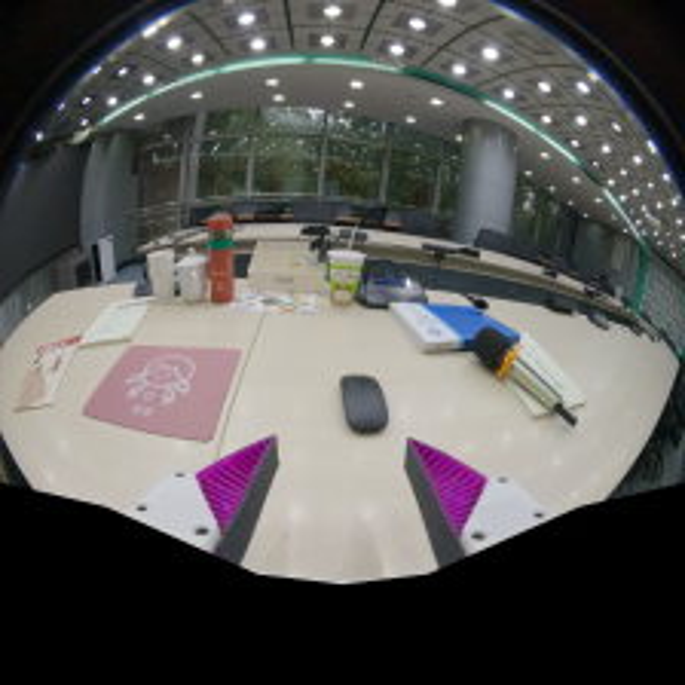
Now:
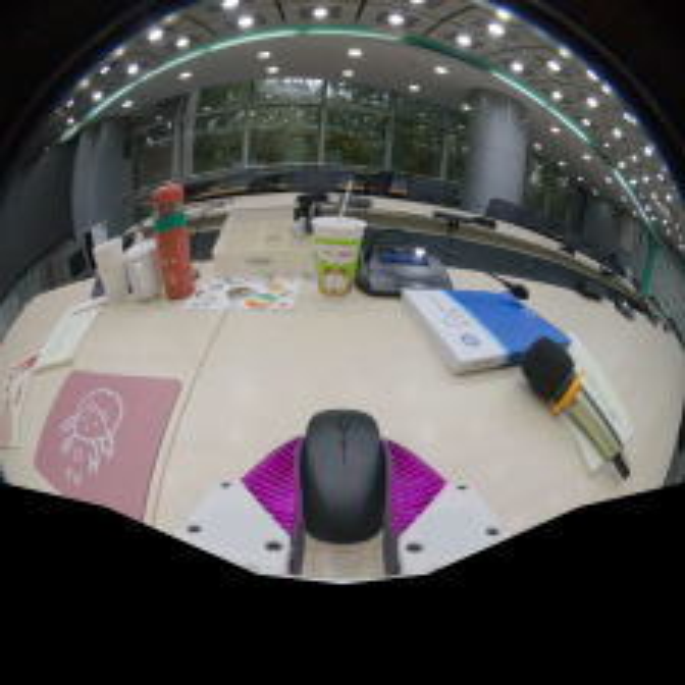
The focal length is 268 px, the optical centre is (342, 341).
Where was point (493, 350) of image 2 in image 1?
[451, 337]
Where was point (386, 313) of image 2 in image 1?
[378, 318]
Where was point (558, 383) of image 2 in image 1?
[497, 355]
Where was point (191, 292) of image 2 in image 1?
[232, 298]
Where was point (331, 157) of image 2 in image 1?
[329, 187]
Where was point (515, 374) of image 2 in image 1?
[469, 355]
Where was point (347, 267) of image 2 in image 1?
[351, 286]
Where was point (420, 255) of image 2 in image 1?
[405, 279]
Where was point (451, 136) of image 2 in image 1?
[444, 166]
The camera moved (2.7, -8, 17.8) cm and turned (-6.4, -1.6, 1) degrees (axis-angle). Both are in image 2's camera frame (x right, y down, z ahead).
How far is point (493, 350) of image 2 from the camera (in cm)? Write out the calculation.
In image 1: (451, 337)
Lens distortion: too large to triangulate
Depth by eye ≈ 33.2 cm
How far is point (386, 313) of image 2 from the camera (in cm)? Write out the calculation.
In image 1: (378, 318)
Lens distortion: small
Corrected for the turn = (378, 318) rotated by (6.4, 1.6, -1) degrees = (386, 287)
Parallax in y = 287 - 313 = -26 px
Pixels from centre = 287 - 341 = -54 px
Depth = (focal length * move down - pixels from centre * move ahead) / parallax = (268 * (-8) - (-54) * 17.8) / (-26) = (-2144 - (-961.2)) / (-26) = -1182.8 / (-26) = 45.5 cm
